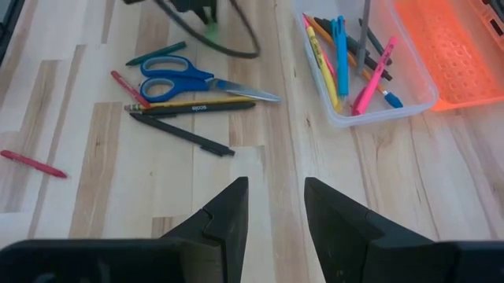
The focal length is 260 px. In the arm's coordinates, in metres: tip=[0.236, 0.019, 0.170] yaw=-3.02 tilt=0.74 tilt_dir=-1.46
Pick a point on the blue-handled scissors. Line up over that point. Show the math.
Blue-handled scissors: at (190, 79)
Where the gripper would land: (260, 223)
Error right in the image ≈ -0.094 m
Error up in the image ≈ 0.185 m
Image right, in the arm's axes = (cos(yaw), sin(yaw)) = (cos(-3.02), sin(-3.02)) = (-0.993, -0.121)
Image up, in the arm's axes = (-sin(yaw), cos(yaw)) = (0.121, -0.993)
Move = error right × image right + error up × image up = -0.094 × (-0.993, -0.121) + 0.185 × (0.121, -0.993) = (0.116, -0.172) m
New position = tip + move = (0.236, 0.019) + (0.116, -0.172) = (0.352, -0.153) m
Length of the move = √(0.116² + (-0.172)²) = 0.207 m
Lined up already (within 0.02 m)? 0.207 ≥ 0.02, so no
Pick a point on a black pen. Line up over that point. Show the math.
Black pen: at (214, 148)
Where the gripper would land: (260, 223)
Error right in the image ≈ -0.055 m
Error up in the image ≈ 0.087 m
Image right, in the arm's axes = (cos(yaw), sin(yaw)) = (cos(-3.02), sin(-3.02)) = (-0.993, -0.121)
Image up, in the arm's axes = (-sin(yaw), cos(yaw)) = (0.121, -0.993)
Move = error right × image right + error up × image up = -0.055 × (-0.993, -0.121) + 0.087 × (0.121, -0.993) = (0.065, -0.080) m
New position = tip + move = (0.236, 0.019) + (0.065, -0.080) = (0.301, -0.061) m
Length of the move = √(0.065² + (-0.080)²) = 0.103 m
Lined up already (within 0.02 m)? 0.103 ≥ 0.02, so no
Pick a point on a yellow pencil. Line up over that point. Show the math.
Yellow pencil: at (316, 45)
Where the gripper would land: (260, 223)
Error right in the image ≈ 0.077 m
Error up in the image ≈ 0.234 m
Image right, in the arm's axes = (cos(yaw), sin(yaw)) = (cos(-3.02), sin(-3.02)) = (-0.993, -0.121)
Image up, in the arm's axes = (-sin(yaw), cos(yaw)) = (0.121, -0.993)
Move = error right × image right + error up × image up = 0.077 × (-0.993, -0.121) + 0.234 × (0.121, -0.993) = (-0.048, -0.242) m
New position = tip + move = (0.236, 0.019) + (-0.048, -0.242) = (0.188, -0.223) m
Length of the move = √((-0.048)² + (-0.242)²) = 0.247 m
Lined up already (within 0.02 m)? 0.247 ≥ 0.02, so no
